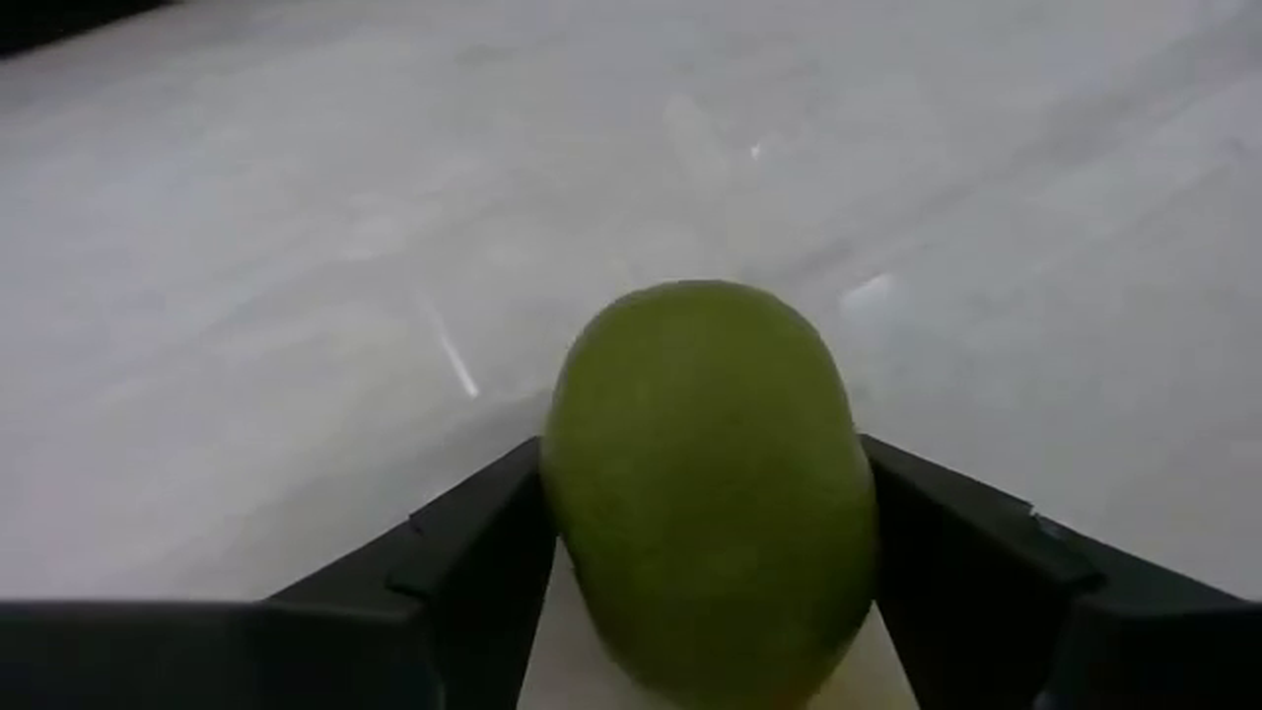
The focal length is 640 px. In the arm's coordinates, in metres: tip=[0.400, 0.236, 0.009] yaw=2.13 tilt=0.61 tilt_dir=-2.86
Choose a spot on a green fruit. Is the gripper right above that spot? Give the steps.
Green fruit: pixel (706, 480)
Spot straight below the gripper: (695, 472)
Offset right in the picture ≈ -0.007 m
Offset up in the picture ≈ -0.003 m
Picture right, in the arm's axes = (cos(yaw), sin(yaw)) = (cos(2.13), sin(2.13)) = (-0.531, 0.848)
Picture up, in the arm's axes = (-sin(yaw), cos(yaw)) = (-0.848, -0.531)
Move = offset right × picture right + offset up × picture up = -0.007 × (-0.531, 0.848) + (-0.003) × (-0.848, -0.531) = (0.006, -0.004) m
Goal = tip + move = (0.400, 0.236) + (0.006, -0.004) = (0.406, 0.232) m
Distance to move = √(0.006² + (-0.004)²) = 0.007 m
Lined up (within 0.02 m)? 0.007 < 0.02, so yes
